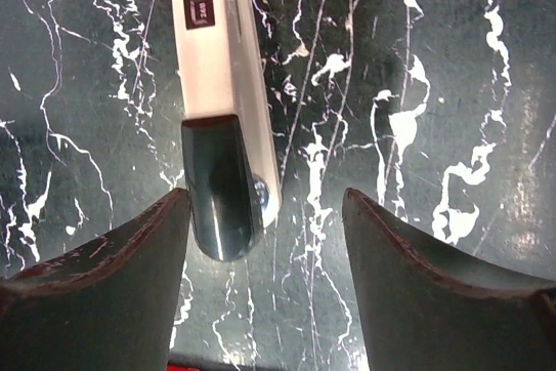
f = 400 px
- Along the approach axis only, how far from the fingertips to the stapler near [228, 150]? Use inches.
- roughly 1.0 inches
- The stapler near [228, 150] sideways from the fingers: how far? Use inches.
- 0.6 inches to the left
